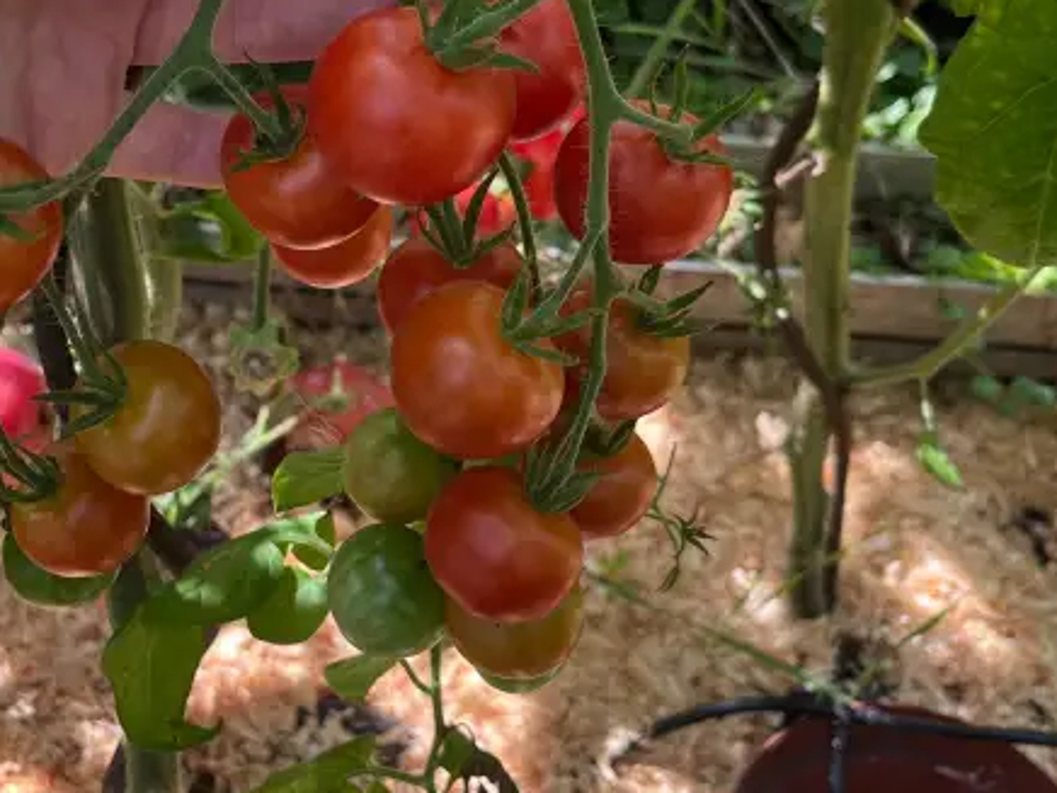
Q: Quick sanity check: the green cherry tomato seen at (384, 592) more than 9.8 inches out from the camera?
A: Yes
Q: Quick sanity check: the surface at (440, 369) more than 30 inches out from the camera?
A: No
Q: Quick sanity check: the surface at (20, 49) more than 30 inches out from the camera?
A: No
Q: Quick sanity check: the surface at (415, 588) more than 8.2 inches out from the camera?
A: Yes
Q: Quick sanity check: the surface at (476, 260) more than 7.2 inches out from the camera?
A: Yes
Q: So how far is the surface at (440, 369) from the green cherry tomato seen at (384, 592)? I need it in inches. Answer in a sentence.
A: The direct distance between the surface at (440, 369) and the green cherry tomato seen at (384, 592) works out to 2.0 inches.
